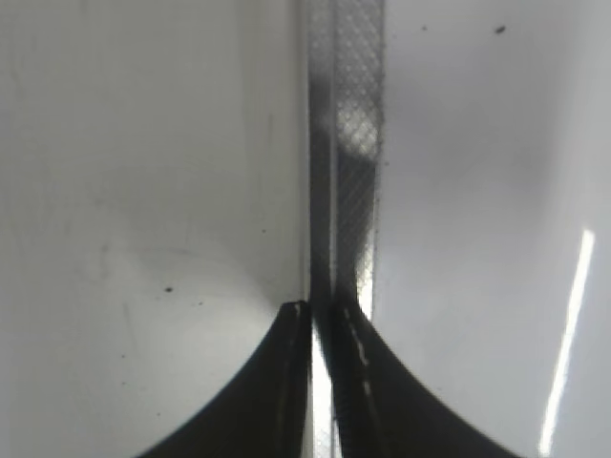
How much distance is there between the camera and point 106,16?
10.4 cm

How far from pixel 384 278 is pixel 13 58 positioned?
0.340ft

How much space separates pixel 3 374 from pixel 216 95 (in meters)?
0.099

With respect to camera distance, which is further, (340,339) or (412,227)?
(412,227)

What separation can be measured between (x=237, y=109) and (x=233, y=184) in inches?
0.75

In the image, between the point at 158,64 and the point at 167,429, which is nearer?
the point at 158,64

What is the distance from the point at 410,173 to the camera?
0.122 metres

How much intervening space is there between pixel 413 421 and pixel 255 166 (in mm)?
71

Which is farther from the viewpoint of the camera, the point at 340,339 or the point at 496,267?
the point at 496,267

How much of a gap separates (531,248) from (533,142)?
0.031 metres

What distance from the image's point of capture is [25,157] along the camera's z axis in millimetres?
112

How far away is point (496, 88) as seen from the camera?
117 mm

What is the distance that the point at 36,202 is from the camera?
0.382ft

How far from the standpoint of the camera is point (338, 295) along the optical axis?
4.84 inches

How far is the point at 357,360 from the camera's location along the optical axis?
0.088 meters

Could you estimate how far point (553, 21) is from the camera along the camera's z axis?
0.371ft

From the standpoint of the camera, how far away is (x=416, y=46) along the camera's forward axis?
112mm

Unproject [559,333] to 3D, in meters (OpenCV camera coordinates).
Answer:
(0.078, 0.037, 0.145)

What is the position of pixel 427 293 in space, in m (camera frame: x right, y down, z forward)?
(0.035, 0.023, 0.135)

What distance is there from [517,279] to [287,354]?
0.266 feet

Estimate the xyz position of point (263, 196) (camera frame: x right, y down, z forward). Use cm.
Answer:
(-1.1, -0.4, 12.1)
